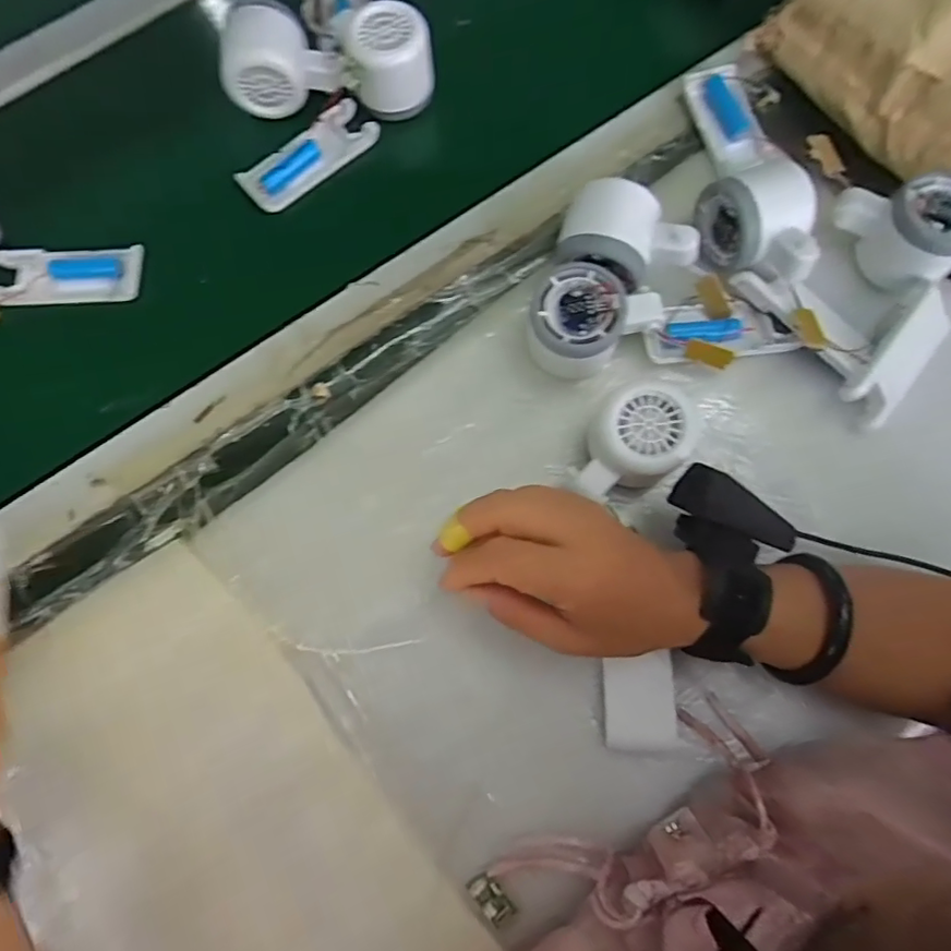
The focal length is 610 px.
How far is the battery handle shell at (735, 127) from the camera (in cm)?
44.8
